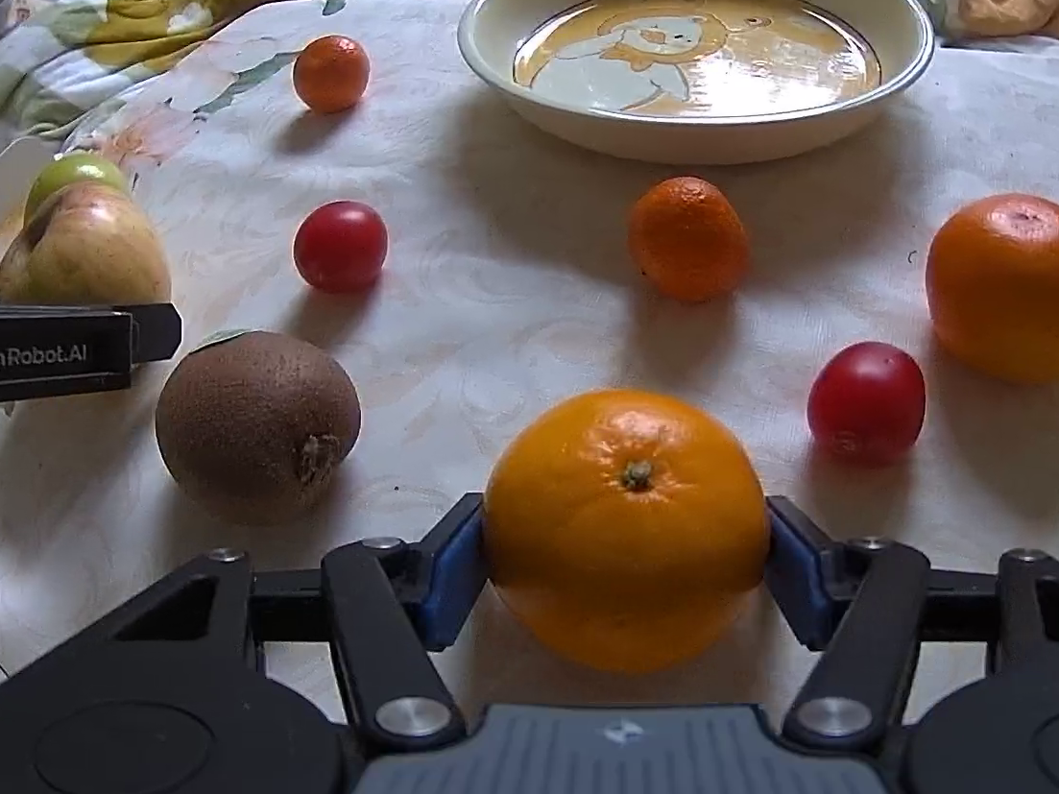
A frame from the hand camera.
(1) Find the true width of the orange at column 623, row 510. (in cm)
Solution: Best guess: 5.0 centimetres.
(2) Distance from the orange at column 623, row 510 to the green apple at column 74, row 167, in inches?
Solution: ~10.6 inches
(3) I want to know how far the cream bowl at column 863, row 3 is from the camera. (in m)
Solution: Looks like 0.296 metres.
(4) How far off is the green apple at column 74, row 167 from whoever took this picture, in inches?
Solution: About 8.8 inches.
